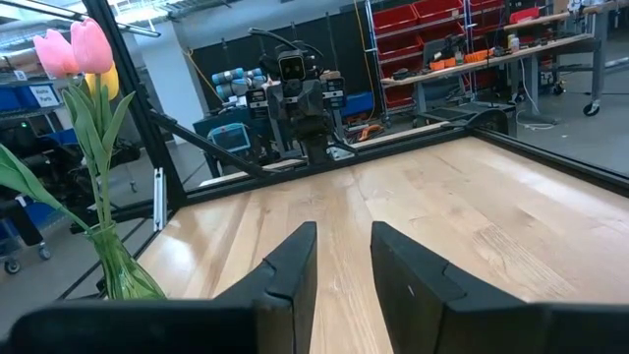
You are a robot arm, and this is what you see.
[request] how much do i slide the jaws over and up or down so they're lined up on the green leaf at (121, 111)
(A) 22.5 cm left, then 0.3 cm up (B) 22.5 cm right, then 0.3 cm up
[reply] A
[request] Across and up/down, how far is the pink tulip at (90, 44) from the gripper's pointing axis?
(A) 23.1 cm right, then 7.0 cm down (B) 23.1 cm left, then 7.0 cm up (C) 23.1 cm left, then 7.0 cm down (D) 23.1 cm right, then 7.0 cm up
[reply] B
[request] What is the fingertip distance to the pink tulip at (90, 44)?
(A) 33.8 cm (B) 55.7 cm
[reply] A
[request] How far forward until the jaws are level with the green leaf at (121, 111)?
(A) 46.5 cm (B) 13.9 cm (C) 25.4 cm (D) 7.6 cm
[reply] C
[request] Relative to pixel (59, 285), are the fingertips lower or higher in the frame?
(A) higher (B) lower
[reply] A
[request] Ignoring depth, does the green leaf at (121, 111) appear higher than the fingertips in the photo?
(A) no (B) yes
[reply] B
